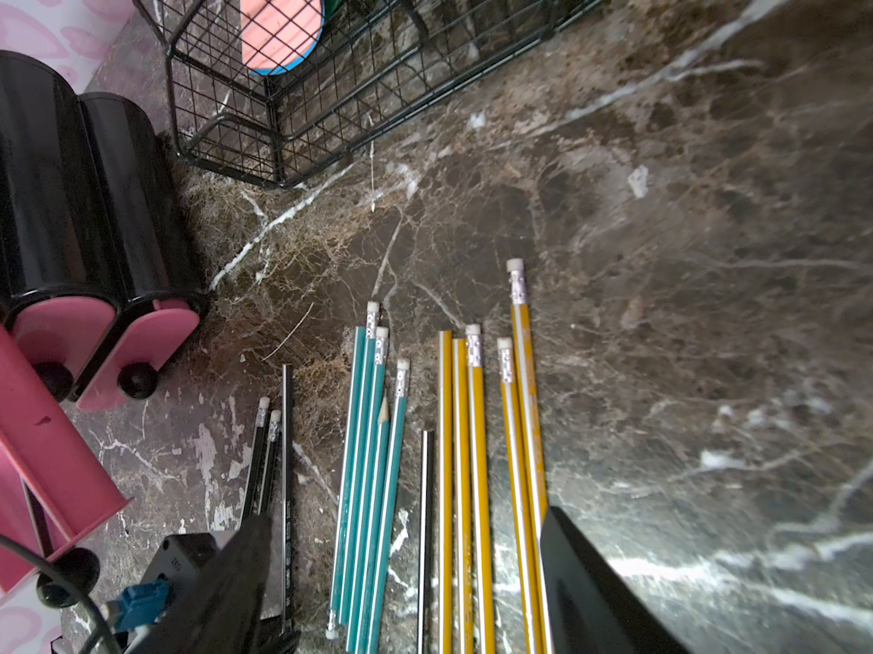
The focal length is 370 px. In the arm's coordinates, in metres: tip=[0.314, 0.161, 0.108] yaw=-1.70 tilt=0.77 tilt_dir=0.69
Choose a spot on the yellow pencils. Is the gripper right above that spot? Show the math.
Yellow pencils: at (464, 453)
Spot straight below the gripper: (510, 453)
Gap right in the image ≈ -0.023 m
Gap up in the image ≈ -0.005 m
Image right, in the arm's axes = (cos(yaw), sin(yaw)) = (cos(-1.70), sin(-1.70)) = (-0.129, -0.992)
Image up, in the arm's axes = (-sin(yaw), cos(yaw)) = (0.992, -0.129)
Move = gap right × image right + gap up × image up = -0.023 × (-0.129, -0.992) + (-0.005) × (0.992, -0.129) = (-0.002, 0.023) m
New position = tip + move = (0.314, 0.161) + (-0.002, 0.023) = (0.312, 0.184) m
Distance to move = √((-0.002)² + 0.023²) = 0.023 m
Lined up (within 0.02 m)? 0.023 ≥ 0.02, so no
